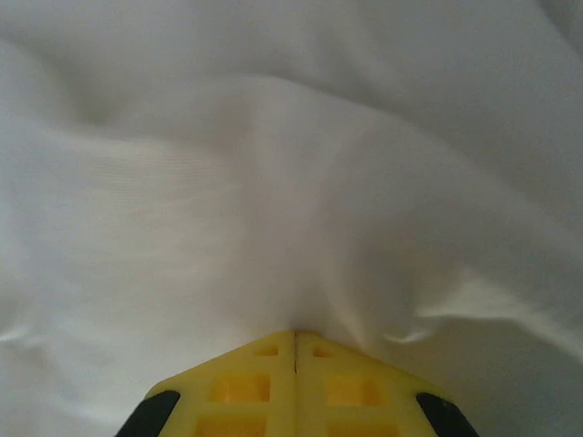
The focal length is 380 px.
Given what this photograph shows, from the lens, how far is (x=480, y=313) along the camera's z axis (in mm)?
81

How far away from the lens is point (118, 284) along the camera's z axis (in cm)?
12.2

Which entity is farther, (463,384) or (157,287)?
(157,287)

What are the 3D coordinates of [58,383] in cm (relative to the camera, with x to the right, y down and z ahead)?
(-10.0, 7.1, 16.1)

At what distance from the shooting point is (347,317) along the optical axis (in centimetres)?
9.3

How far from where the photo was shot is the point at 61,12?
89 millimetres

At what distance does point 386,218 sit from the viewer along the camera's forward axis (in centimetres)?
8.0

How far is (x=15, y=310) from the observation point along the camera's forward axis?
15.5cm

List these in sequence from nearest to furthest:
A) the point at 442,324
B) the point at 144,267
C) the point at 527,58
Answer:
the point at 527,58
the point at 442,324
the point at 144,267

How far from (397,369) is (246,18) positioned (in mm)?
75

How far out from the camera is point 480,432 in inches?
3.66

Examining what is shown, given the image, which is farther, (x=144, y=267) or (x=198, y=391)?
(x=144, y=267)

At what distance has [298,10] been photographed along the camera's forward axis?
2.76 inches

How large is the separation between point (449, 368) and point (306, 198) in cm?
5.3

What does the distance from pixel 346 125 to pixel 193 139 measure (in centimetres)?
3.7

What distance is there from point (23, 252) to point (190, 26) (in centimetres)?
10.9

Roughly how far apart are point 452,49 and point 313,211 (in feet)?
0.14

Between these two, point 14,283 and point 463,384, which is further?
point 14,283

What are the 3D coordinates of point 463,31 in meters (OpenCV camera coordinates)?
(0.029, -0.031, 0.062)

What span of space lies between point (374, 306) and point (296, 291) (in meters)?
0.02

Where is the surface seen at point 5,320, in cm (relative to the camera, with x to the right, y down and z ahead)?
(-12.4, 4.4, 16.2)

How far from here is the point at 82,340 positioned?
14.3 cm

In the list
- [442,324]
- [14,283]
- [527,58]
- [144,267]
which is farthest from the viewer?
[14,283]
